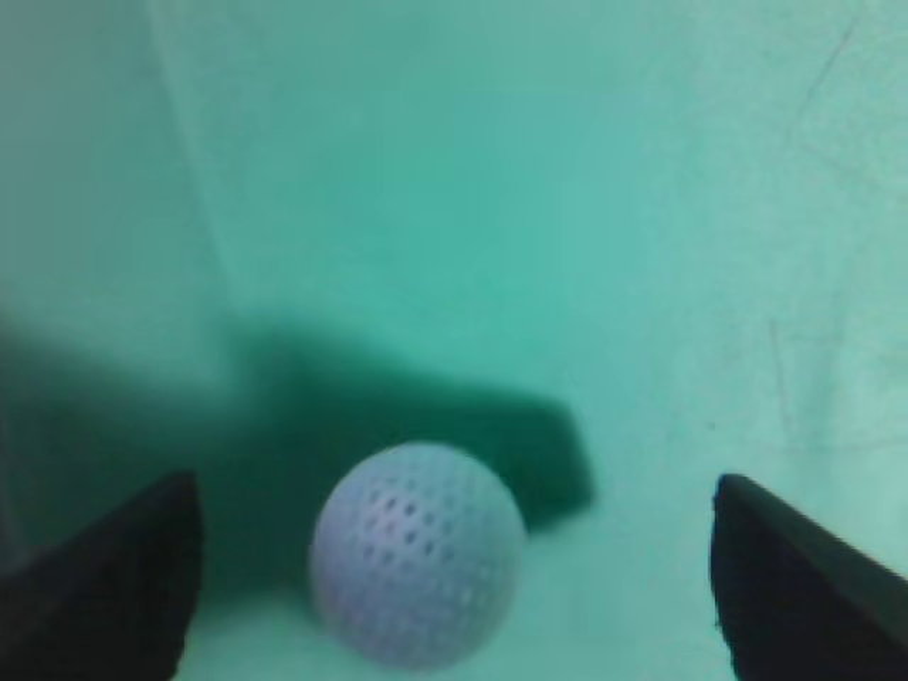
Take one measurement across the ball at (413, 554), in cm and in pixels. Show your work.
Real size ≈ 3.7 cm
Edges: (314, 533), (518, 578)
Apparent size = √((518 − 314)² + (578 − 533)²) = 209 px
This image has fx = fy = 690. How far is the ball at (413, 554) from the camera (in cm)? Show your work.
Depth = focal length × real size / apparent size = 690 × 3.7 / 209 = 12.2 cm
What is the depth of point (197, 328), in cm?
15.7
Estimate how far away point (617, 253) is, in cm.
15.4
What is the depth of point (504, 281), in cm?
15.4
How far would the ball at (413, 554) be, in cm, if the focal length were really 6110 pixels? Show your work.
Depth = focal length × real size / apparent size = 6110 × 3.7 / 209 = 108.2 cm
